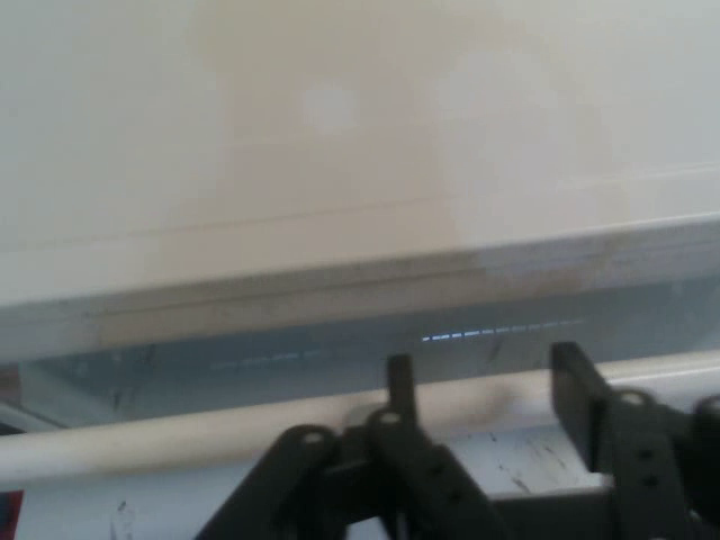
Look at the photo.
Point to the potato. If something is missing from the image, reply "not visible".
not visible
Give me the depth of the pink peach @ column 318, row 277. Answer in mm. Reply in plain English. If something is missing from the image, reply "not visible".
not visible
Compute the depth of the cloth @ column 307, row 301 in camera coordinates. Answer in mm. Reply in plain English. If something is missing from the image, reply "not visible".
not visible
Find the distance between the point at column 332, row 356 and the handle bar @ column 170, row 444. Answer in mm. Reply in plain English. If something is missing from the image, reply "not visible".
About 300 mm apart.
